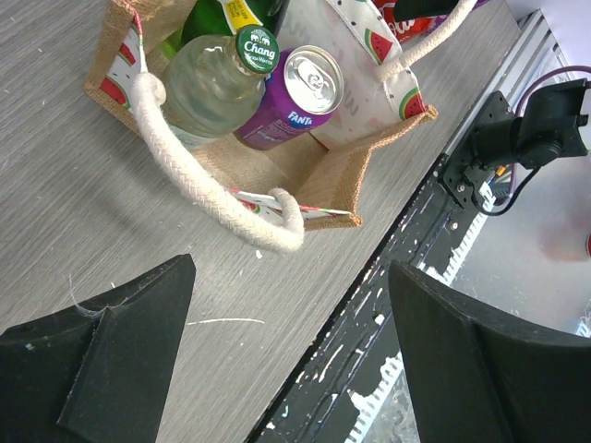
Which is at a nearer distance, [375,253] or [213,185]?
[213,185]

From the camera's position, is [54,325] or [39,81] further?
[39,81]

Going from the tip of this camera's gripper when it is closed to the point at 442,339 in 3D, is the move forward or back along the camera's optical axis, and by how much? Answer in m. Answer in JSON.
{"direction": "back", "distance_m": 0.054}

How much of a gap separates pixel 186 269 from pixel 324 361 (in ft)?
1.03

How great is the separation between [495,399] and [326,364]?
0.37 m

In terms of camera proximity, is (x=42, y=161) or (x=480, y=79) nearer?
(x=42, y=161)

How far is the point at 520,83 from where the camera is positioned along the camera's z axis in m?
0.60

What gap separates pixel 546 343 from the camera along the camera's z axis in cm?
6.2

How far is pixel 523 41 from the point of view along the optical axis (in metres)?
0.61

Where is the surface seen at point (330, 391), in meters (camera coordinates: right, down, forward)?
(0.041, 0.195, 0.415)

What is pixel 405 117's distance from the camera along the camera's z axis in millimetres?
295

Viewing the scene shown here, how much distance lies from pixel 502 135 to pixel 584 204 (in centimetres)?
35.8

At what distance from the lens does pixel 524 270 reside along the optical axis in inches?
23.41

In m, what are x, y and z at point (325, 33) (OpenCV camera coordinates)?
(0.026, -0.159, 0.301)

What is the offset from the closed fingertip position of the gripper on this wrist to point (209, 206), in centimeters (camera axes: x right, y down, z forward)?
(-2.4, -2.2, -3.8)

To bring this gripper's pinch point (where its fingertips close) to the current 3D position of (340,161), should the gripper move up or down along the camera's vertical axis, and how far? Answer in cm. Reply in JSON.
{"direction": "up", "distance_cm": 6.6}

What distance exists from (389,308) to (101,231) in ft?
1.11

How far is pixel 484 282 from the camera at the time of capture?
0.55 metres

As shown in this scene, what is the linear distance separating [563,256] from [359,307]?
46.6cm

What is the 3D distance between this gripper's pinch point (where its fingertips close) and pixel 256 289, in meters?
0.23

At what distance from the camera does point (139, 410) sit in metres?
0.10

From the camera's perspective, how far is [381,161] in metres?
0.46

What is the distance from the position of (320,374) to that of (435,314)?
344 millimetres

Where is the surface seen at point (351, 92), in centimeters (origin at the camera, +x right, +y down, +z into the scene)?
(5.2, -12.0, 33.2)

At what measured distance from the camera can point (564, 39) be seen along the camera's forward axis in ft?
2.12

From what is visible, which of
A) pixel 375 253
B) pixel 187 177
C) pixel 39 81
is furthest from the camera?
pixel 375 253

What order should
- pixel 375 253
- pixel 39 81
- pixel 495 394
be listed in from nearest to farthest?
pixel 495 394, pixel 39 81, pixel 375 253
